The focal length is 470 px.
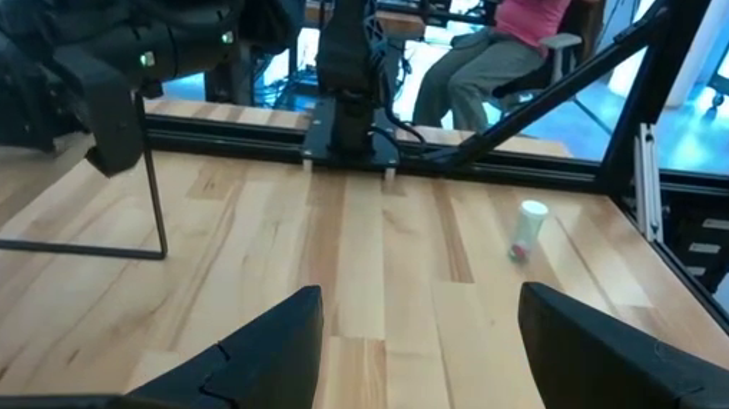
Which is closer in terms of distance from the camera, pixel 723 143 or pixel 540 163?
pixel 540 163

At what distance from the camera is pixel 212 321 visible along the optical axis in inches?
14.41

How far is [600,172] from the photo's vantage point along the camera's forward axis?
0.629m

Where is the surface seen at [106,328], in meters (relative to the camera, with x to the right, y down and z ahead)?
(-0.194, 0.094, 0.350)

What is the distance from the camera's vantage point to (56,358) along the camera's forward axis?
1.054 feet

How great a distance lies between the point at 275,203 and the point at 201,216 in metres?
0.082

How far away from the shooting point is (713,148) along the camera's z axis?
3.144 meters

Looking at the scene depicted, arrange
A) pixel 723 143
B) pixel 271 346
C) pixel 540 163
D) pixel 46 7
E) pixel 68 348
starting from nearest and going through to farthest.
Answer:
1. pixel 271 346
2. pixel 46 7
3. pixel 68 348
4. pixel 540 163
5. pixel 723 143

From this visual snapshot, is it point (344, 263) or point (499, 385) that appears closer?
point (499, 385)

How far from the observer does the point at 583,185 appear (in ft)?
2.081

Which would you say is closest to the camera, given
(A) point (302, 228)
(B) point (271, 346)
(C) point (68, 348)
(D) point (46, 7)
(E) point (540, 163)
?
(B) point (271, 346)

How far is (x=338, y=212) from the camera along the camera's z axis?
1.730 feet

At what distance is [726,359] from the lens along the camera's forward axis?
1.256 feet

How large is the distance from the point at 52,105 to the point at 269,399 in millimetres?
235

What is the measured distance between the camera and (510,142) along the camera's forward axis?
28.50 inches

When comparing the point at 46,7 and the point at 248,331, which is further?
the point at 46,7

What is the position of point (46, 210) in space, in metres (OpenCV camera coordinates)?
(-0.319, 0.007, 0.471)

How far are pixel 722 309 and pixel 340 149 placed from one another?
0.460 m

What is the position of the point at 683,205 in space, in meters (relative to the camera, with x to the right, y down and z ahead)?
(0.447, 0.001, 0.631)

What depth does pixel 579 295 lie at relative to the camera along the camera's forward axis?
1.446 ft

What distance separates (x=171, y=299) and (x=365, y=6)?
0.363m

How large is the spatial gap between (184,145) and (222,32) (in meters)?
0.333

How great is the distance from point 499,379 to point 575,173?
403 mm
